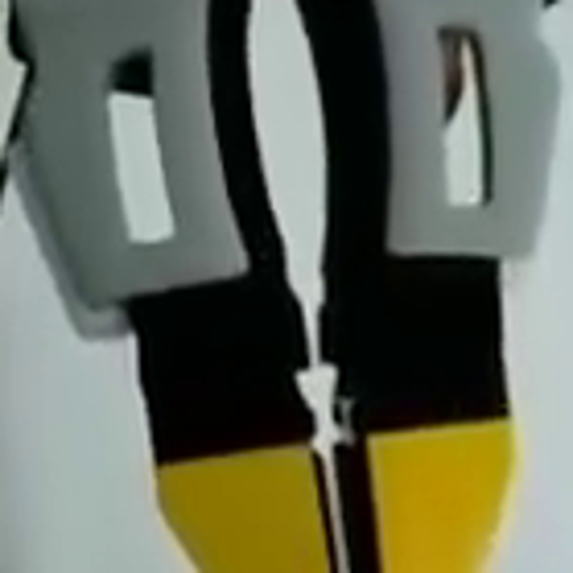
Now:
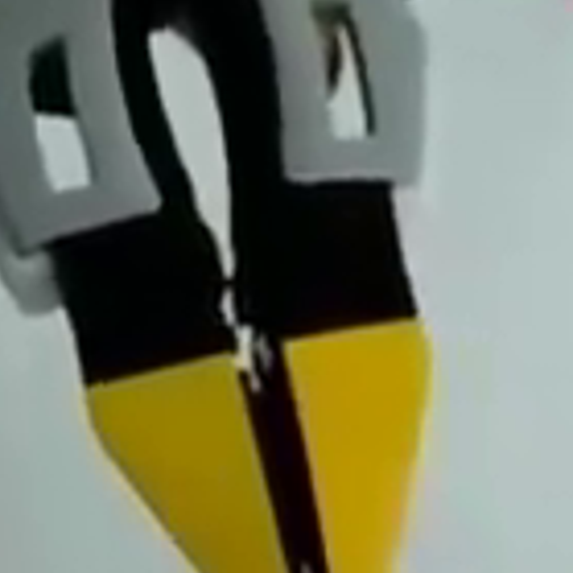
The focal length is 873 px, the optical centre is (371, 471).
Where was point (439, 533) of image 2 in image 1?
hidden
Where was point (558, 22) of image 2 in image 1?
out of view
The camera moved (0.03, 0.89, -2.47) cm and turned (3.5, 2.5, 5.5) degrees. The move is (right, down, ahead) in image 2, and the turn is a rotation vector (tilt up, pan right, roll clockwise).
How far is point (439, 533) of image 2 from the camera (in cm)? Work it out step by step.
In image 1: hidden, so can't triangulate
Depth by eye: about 34.1 cm
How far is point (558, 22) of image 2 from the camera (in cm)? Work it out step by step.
In image 1: out of view, so can't triangulate
Depth by eye: about 116.9 cm
